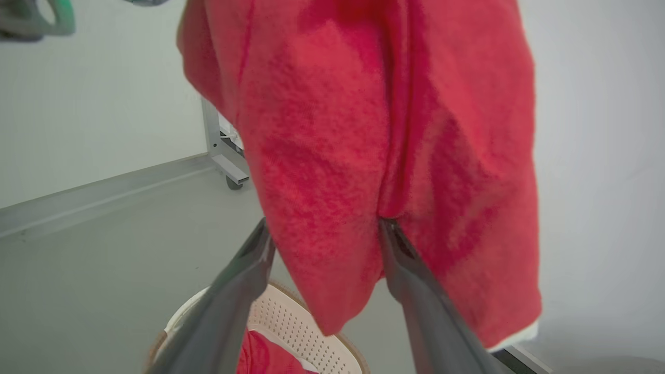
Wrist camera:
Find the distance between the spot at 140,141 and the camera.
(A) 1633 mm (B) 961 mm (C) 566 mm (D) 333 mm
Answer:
(C)
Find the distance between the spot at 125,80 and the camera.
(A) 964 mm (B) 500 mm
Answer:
(B)
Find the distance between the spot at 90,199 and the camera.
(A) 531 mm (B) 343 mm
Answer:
(A)
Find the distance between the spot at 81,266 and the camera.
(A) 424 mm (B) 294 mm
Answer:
(A)
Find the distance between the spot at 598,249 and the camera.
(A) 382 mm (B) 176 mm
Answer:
(A)
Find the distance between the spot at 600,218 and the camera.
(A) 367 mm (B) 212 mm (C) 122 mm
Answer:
(A)
